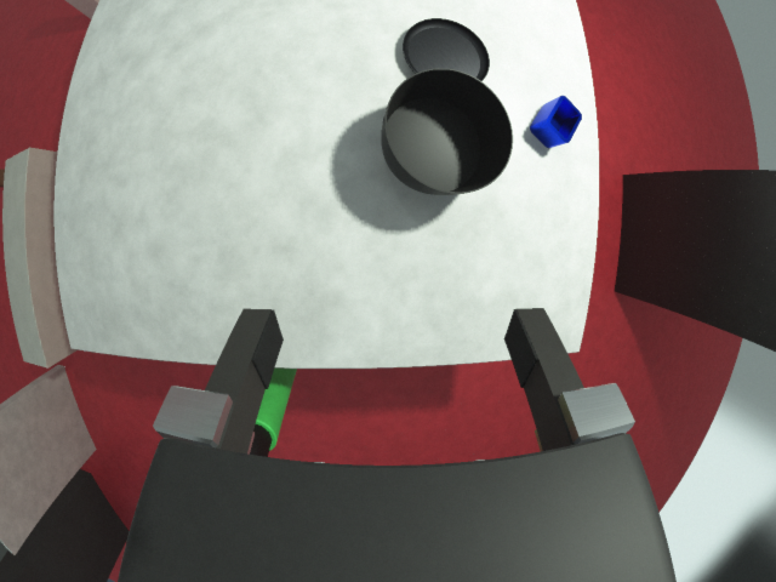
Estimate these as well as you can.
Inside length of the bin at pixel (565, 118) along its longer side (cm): 7.2
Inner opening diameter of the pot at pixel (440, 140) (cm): 18.2
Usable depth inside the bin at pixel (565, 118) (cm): 4.9
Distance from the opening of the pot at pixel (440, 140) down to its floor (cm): 9.9
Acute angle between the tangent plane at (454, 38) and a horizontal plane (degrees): 1
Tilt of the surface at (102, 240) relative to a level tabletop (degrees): 0
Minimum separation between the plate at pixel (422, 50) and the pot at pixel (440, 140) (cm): 1.2
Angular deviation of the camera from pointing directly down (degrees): 15
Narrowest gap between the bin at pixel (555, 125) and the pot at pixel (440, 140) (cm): 10.9
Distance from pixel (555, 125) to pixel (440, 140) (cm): 24.9
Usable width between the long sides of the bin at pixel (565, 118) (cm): 4.6
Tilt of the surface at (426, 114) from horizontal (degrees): 0
